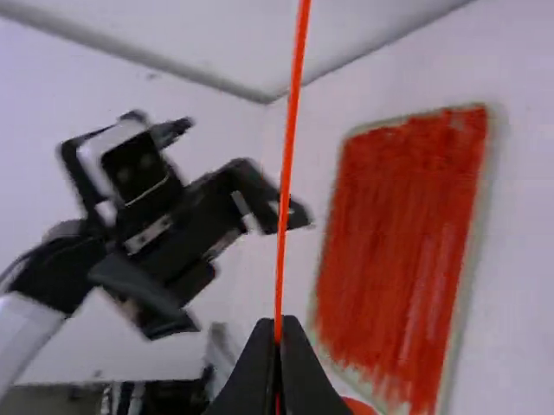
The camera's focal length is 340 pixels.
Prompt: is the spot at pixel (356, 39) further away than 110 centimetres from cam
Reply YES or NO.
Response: NO

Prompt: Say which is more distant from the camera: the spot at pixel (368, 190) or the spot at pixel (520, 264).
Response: the spot at pixel (368, 190)

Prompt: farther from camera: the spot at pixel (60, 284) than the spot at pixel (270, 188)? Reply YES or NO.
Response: YES

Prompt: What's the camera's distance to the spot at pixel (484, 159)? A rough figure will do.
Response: 35 centimetres

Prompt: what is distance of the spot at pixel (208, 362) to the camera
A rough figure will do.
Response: 89 centimetres

